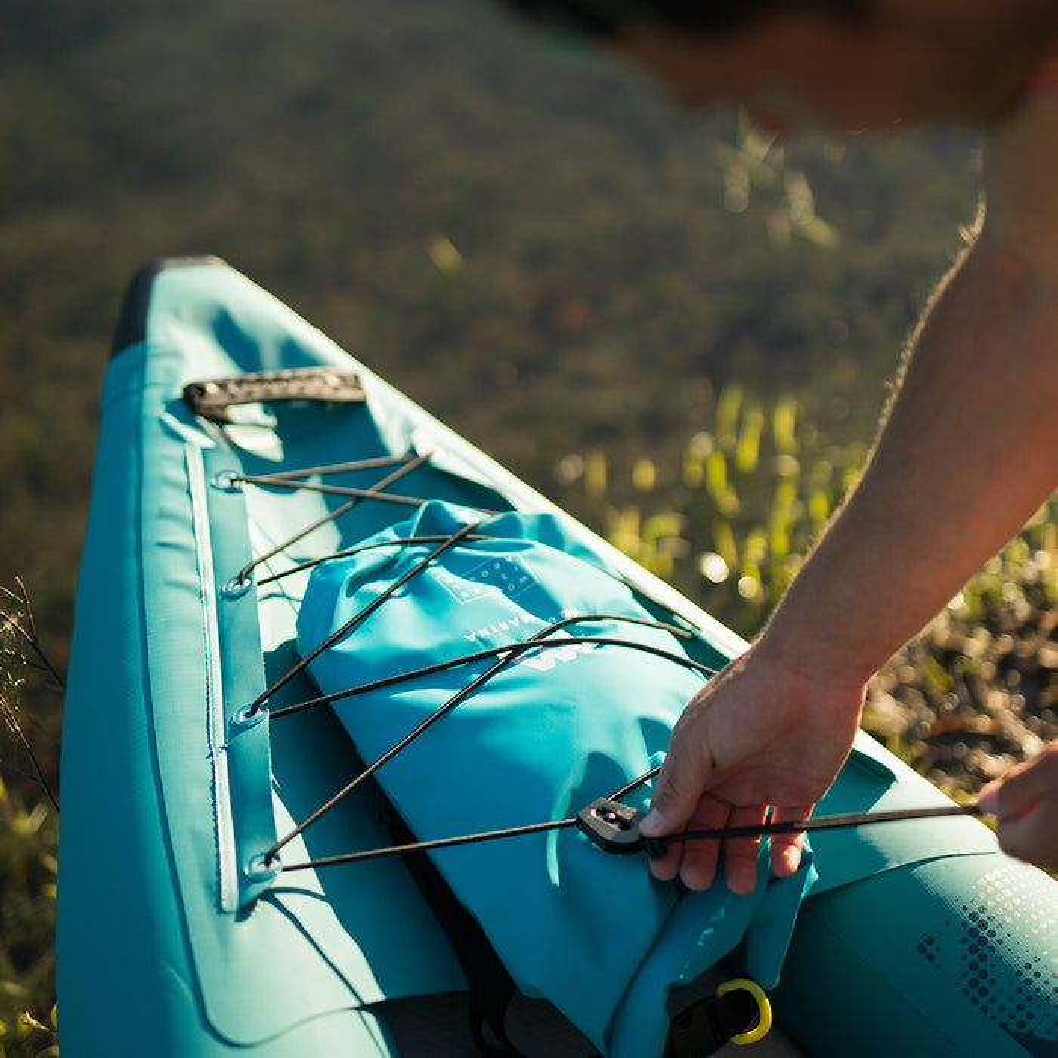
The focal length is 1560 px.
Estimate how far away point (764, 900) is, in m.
1.039
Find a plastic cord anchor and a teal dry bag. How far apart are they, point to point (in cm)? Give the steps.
Plastic cord anchor: at (617, 829), depth ≈ 101.9 cm
Teal dry bag: at (534, 751), depth ≈ 107.1 cm
Difference across the image ≈ 6.9 cm
Depth difference = 107.1 − 101.9 = 5.2 cm
Total distance = √(difference across the image² + depth difference²) = √(6.9² + 5.2²) = 8.6 cm
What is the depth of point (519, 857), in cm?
103.1
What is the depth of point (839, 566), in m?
0.978
